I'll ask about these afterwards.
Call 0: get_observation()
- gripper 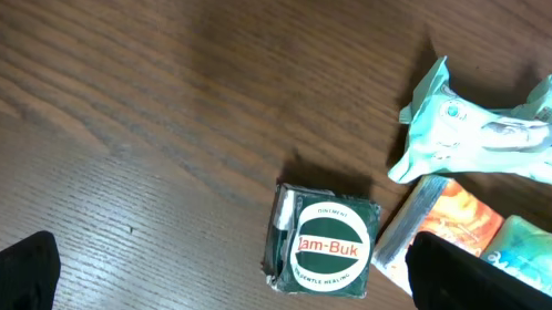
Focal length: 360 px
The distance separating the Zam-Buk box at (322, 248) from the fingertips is 0.140 meters.
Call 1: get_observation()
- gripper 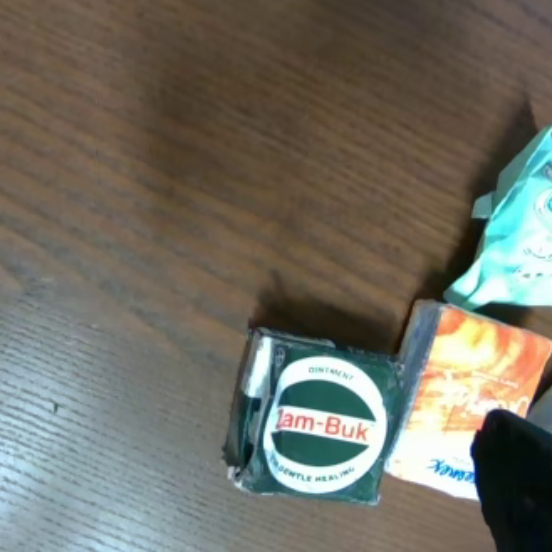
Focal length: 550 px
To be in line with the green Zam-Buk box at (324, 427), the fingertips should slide 0.048 meters to the right.
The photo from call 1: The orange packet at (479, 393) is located 0.170 meters from the end effector's fingertips.
